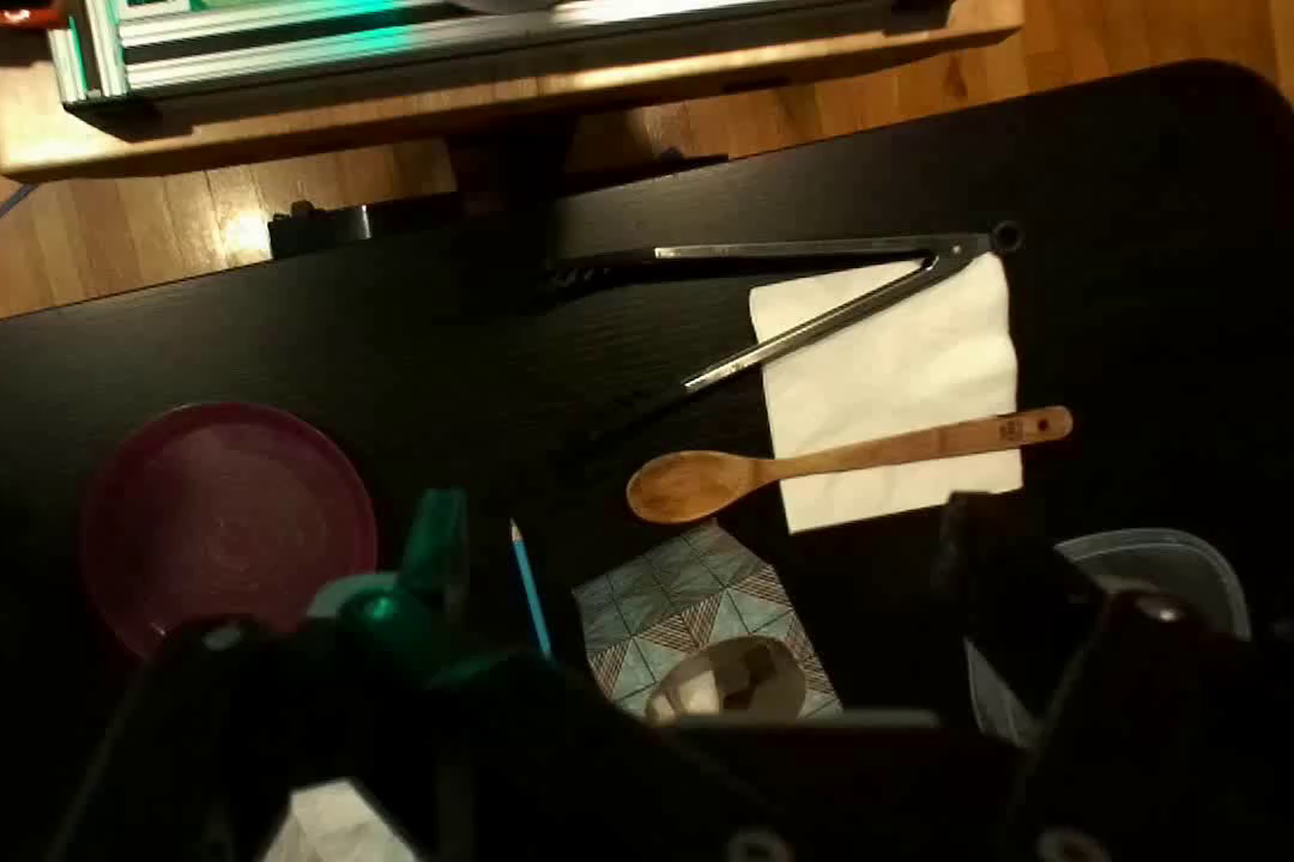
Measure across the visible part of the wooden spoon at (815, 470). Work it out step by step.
Actual size ~ 28.9 cm
Edges: (626, 494), (1053, 441)
Size in pixels = sqrt((1053 - 626)**2 + (494 - 441)**2) = 430 px
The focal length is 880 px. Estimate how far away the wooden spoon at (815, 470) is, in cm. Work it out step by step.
Distance = focal length * actual size / size in pixels = 880 * 28.9 / 430 = 59.1 cm
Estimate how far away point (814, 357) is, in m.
0.584
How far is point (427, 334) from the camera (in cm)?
57.9
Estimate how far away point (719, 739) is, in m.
0.095
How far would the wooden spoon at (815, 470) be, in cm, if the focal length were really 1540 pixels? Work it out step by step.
Distance = focal length * actual size / size in pixels = 1540 * 28.9 / 430 = 103.5 cm
